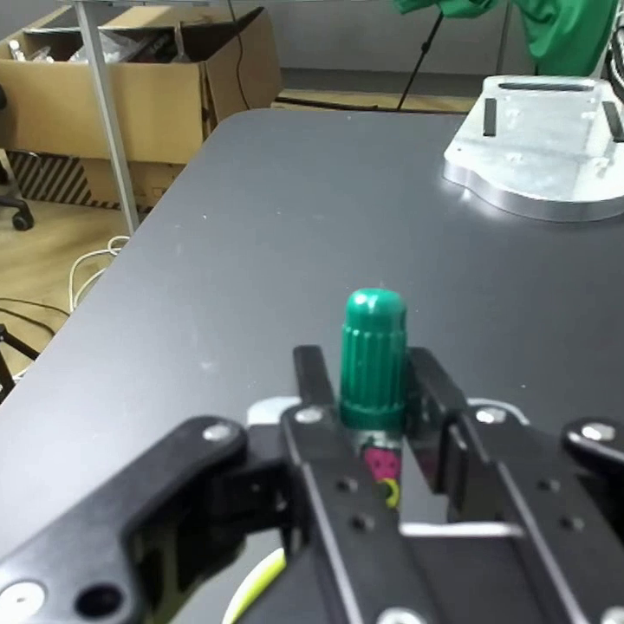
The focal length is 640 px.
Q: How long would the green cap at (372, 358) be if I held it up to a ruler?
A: 3.5 centimeters.
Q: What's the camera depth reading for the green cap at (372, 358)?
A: 15.5 centimeters.
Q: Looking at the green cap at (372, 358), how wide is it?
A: 1.6 centimeters.
